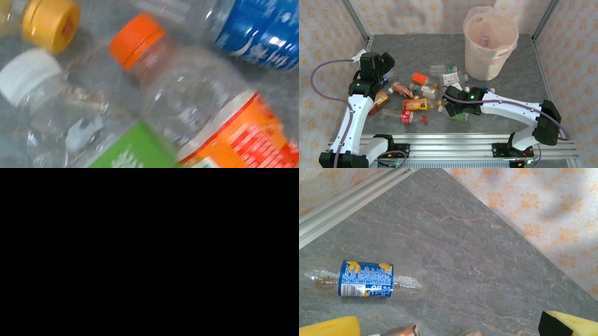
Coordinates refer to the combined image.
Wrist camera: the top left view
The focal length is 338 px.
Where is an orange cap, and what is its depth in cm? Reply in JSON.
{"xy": [48, 18], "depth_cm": 17.1}
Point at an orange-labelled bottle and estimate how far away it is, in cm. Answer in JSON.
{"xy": [242, 151], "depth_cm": 16.7}
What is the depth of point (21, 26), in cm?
17.7
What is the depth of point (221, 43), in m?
0.184
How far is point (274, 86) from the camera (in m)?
0.226
